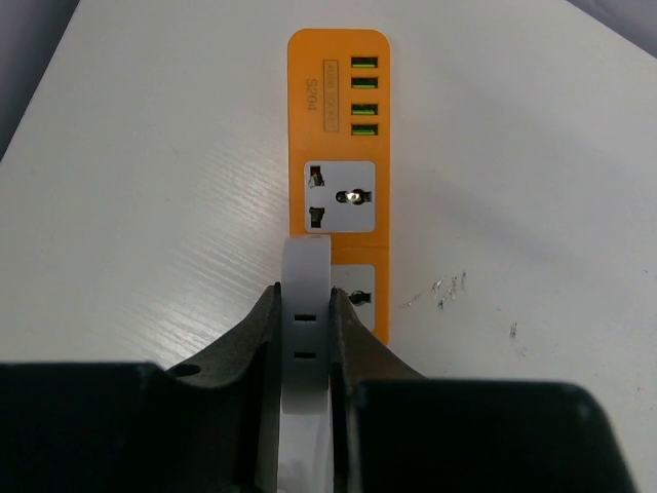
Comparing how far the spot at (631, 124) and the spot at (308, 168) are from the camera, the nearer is the spot at (308, 168).
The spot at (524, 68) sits 0.22 meters from the camera.
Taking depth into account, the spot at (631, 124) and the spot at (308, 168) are 0.19 meters apart.
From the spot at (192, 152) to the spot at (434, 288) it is 0.15 meters.
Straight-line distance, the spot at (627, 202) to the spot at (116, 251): 0.29 meters.
